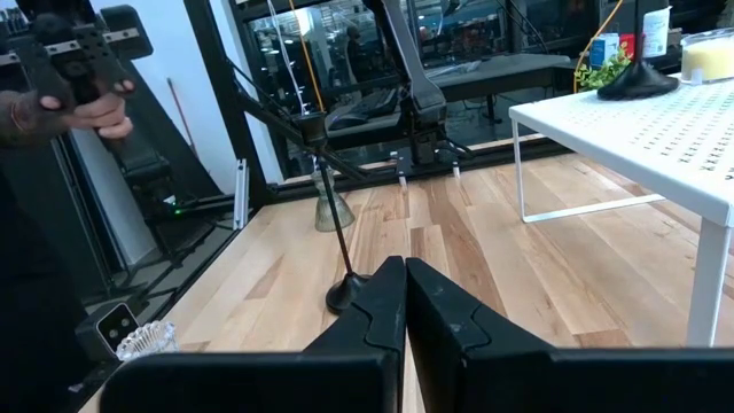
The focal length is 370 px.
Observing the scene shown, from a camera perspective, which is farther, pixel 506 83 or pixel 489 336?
pixel 506 83

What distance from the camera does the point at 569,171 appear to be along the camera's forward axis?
0.630m

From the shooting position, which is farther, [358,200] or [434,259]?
[358,200]

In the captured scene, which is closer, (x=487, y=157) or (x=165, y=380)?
(x=165, y=380)

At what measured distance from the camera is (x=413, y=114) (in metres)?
0.690

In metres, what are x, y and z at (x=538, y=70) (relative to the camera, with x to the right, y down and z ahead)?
(0.445, -0.372, 0.997)

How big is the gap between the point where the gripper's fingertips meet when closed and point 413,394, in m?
0.223

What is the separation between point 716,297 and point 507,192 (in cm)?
44.0

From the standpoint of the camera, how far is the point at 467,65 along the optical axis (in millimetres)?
1192

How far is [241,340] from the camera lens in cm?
39.5

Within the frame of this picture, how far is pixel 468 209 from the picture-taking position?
1.906 feet

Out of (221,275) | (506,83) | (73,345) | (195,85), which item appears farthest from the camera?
(195,85)

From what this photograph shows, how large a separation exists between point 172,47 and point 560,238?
2759mm

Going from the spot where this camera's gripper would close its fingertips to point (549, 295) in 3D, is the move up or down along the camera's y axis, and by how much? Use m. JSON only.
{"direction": "down", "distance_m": 0.066}

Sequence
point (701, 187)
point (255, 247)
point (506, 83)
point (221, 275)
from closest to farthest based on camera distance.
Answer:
point (701, 187) → point (221, 275) → point (255, 247) → point (506, 83)

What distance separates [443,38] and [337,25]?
2.694 ft

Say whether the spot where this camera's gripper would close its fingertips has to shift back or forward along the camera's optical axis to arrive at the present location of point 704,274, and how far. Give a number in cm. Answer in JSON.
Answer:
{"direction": "forward", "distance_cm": 7.3}

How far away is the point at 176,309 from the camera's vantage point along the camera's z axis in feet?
1.591

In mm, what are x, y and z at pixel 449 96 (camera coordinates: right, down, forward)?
(218, -321, 1073)

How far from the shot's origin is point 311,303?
43.1 centimetres

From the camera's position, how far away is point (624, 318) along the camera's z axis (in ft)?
1.028

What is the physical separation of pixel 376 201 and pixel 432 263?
25.7cm

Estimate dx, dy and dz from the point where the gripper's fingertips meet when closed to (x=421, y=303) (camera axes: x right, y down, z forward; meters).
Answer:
(0.000, 0.002, -0.028)

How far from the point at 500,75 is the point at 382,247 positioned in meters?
0.745

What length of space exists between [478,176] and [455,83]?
46.0cm

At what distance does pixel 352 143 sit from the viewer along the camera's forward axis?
814 millimetres

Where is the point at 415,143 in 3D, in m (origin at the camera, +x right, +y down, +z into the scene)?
(0.084, -0.127, 0.737)
